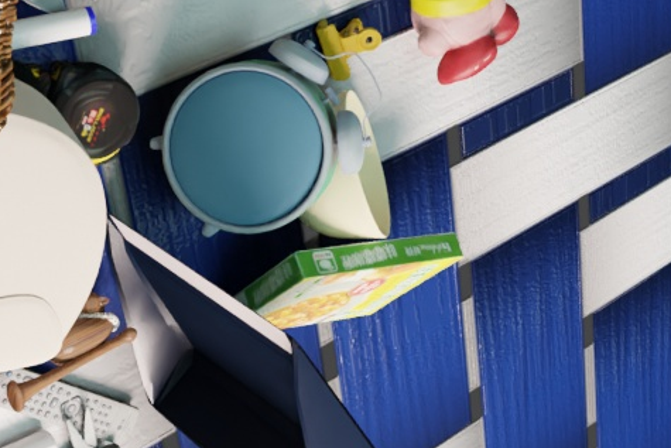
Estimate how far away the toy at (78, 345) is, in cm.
92.5
